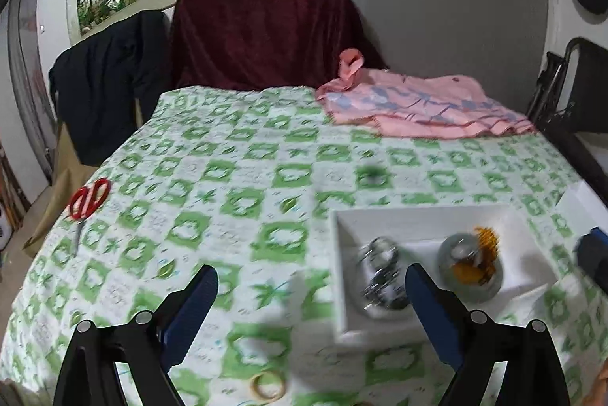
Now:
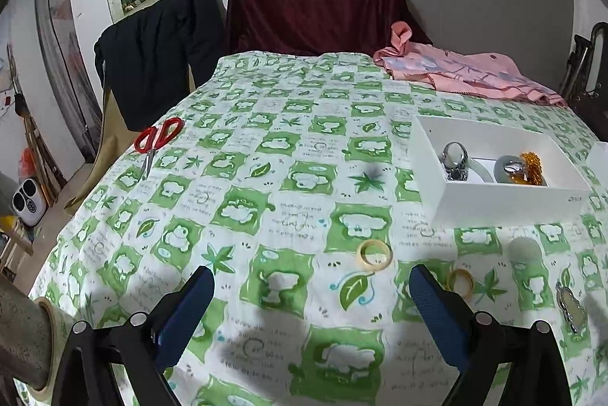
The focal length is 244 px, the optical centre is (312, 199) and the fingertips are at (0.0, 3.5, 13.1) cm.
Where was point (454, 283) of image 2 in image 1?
out of view
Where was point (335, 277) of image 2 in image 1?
[229, 403]
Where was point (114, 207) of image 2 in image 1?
[51, 288]
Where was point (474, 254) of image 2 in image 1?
[386, 381]
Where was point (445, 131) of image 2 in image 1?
[371, 221]
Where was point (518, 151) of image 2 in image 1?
[472, 226]
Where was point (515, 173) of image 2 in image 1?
[464, 260]
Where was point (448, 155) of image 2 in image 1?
[375, 253]
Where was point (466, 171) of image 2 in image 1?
[397, 269]
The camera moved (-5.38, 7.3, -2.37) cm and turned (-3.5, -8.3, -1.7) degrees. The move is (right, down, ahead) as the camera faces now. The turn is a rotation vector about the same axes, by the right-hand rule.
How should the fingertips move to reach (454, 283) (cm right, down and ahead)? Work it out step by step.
Same point in image 1: out of view, so can't triangulate
Depth ≈ 13.1 cm
Right of the camera ≈ 9.2 cm
Down from the camera ≈ 5.4 cm
From the fingertips = (right, down, depth) - fingertips = (9.2, 5.4, 13.1) - (0.0, 3.5, 13.1) = (9.2, 1.9, 0.0) cm
Between the fingers? no
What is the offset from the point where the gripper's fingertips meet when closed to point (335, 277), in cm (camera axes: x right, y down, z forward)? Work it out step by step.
Same point in image 1: (229, 403)
Lens distortion: too large to triangulate
Depth ≈ 14.5 cm
Right of the camera ≈ 1.4 cm
Down from the camera ≈ 4.8 cm
From the fingertips = (right, down, depth) - fingertips = (1.4, 4.8, 14.5) - (0.0, 3.5, 13.1) = (1.4, 1.3, 1.4) cm
Between the fingers? maybe
